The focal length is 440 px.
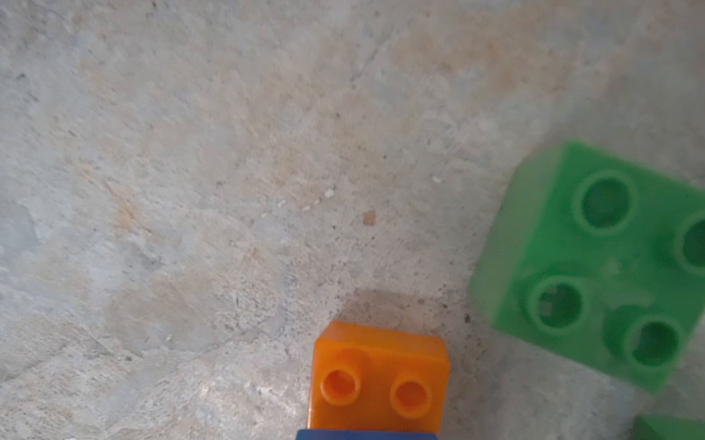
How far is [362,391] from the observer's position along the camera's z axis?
3.83 inches

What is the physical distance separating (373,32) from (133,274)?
0.088m

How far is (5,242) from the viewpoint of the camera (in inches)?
5.22

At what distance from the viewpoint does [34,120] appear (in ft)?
0.425

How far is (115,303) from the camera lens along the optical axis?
0.128m

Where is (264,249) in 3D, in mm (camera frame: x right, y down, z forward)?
(-24, 9, 121)

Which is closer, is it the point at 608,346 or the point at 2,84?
the point at 608,346

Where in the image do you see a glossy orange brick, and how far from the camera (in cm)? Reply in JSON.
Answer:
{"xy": [380, 382], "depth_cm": 9.7}

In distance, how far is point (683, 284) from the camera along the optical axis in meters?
0.071

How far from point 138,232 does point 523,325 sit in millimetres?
104

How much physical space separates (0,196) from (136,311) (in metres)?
0.049

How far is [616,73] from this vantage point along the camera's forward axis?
10.7 cm

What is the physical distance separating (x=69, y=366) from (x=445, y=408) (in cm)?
11.3

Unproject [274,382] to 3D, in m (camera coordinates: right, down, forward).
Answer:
(-0.022, 0.044, 0.121)

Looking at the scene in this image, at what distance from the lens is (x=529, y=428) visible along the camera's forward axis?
0.111m

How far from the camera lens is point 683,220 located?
0.227 ft

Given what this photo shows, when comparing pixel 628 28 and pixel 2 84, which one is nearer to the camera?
pixel 628 28

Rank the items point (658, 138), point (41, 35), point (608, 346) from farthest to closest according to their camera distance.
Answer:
point (41, 35) → point (658, 138) → point (608, 346)
